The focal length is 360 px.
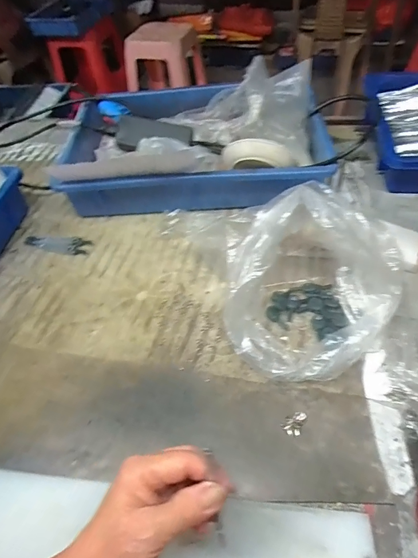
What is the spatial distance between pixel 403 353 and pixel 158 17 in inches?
80.46

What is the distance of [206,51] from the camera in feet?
7.038

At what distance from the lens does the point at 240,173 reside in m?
0.525

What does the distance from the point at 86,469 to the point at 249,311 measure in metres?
0.240

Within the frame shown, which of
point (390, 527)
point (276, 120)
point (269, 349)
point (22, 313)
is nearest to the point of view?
point (390, 527)

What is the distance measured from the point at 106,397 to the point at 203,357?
118mm

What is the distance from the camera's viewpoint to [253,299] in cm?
44.0

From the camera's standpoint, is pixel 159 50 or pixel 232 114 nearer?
pixel 232 114

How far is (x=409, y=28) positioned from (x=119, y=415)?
227.5 cm

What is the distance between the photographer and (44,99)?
105.0 centimetres

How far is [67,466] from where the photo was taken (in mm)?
361

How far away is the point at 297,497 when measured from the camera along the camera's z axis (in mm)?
334

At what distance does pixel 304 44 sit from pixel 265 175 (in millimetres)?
1507

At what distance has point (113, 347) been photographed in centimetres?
44.9

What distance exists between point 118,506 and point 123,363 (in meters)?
0.209

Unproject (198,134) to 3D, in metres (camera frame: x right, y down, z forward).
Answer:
(-0.018, -0.250, 0.634)

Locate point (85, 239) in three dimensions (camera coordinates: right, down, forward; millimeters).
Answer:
(-193, -62, 568)

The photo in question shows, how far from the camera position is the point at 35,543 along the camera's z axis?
0.322 meters

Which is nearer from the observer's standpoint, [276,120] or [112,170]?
[112,170]

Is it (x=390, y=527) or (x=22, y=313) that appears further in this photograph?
(x=22, y=313)

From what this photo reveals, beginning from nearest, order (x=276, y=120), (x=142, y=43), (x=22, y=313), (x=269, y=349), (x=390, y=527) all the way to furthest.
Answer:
(x=390, y=527) → (x=269, y=349) → (x=22, y=313) → (x=276, y=120) → (x=142, y=43)

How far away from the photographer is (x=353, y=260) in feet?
1.357

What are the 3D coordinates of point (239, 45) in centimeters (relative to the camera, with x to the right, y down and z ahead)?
(17.8, -138.1, 215.9)
